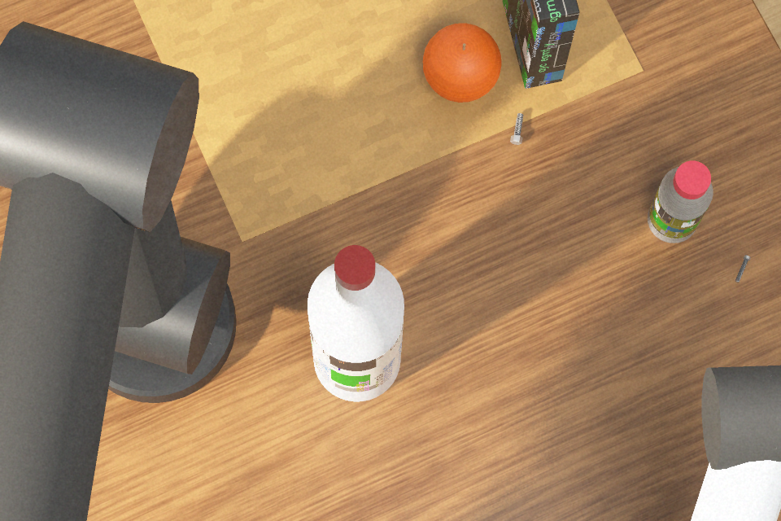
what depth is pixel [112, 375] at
Roughly 5.5 ft.
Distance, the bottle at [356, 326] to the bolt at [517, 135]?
Roughly 1.1 ft.
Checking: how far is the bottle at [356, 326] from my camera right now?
Roughly 4.9 ft.
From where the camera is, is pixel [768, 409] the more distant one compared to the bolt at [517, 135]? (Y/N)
N.
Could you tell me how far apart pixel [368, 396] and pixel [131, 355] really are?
Roughly 0.7 ft.
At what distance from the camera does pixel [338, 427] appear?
Roughly 5.6 ft.
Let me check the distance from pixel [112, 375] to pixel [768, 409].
Roughly 2.0 ft.
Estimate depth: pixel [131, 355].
Roughly 5.3 ft.
